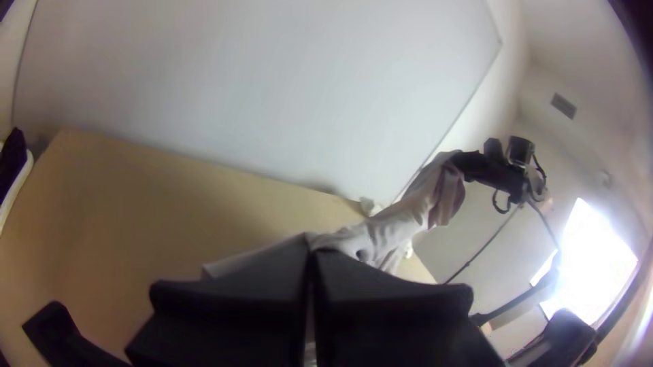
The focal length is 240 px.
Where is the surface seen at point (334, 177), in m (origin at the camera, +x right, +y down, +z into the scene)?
(0.104, -0.046, 1.005)

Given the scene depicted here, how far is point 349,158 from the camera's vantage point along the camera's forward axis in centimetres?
96.3

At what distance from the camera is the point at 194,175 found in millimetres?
525

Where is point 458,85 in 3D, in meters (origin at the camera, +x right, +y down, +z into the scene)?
(0.752, -0.519, 0.929)

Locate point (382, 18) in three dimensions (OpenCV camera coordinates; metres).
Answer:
(0.239, -0.556, 0.597)

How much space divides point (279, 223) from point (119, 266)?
0.380 m

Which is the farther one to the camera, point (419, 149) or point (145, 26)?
point (419, 149)

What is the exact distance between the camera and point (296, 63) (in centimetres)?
62.1

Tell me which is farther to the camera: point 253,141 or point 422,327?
point 253,141

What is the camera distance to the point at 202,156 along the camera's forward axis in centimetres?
69.3

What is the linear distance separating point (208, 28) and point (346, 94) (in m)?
0.498

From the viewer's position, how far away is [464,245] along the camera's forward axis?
5.385ft

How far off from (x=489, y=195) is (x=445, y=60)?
4.427ft

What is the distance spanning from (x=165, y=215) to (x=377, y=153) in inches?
34.60

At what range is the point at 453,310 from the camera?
0.122 feet

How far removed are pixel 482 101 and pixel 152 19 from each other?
1640 millimetres

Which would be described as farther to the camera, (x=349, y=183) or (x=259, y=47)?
(x=349, y=183)

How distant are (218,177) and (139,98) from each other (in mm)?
333

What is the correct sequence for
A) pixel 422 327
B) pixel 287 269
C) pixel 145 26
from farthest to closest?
pixel 145 26
pixel 287 269
pixel 422 327

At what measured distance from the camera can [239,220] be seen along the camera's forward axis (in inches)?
19.47

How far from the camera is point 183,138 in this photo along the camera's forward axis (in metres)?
0.625

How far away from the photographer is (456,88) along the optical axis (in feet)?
3.064

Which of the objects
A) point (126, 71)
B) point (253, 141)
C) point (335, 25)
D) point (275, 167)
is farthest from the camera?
point (275, 167)
